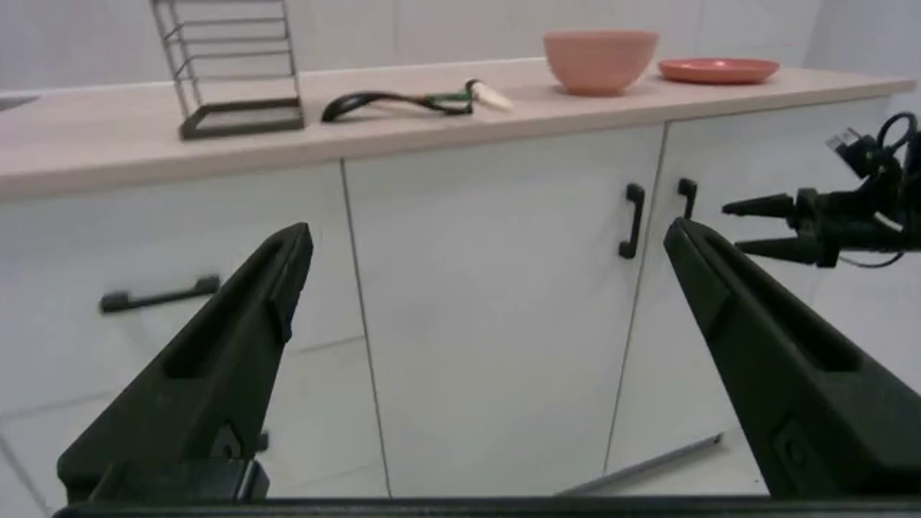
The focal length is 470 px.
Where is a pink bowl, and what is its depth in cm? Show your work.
Location: (599, 59)
Opposite edges: (549, 63), (648, 63)
Size in the image = 648 − 549 = 99 px
Physical size ≈ 12.6 cm
Distance from the camera = focal length × physical size ÷ size in the image = 470 × 12.6 ÷ 99 = 59.8 cm
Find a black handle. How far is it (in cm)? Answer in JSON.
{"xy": [117, 302], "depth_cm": 43.9}
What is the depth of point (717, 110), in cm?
57.8
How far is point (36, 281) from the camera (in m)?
0.42
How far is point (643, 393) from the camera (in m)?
0.81
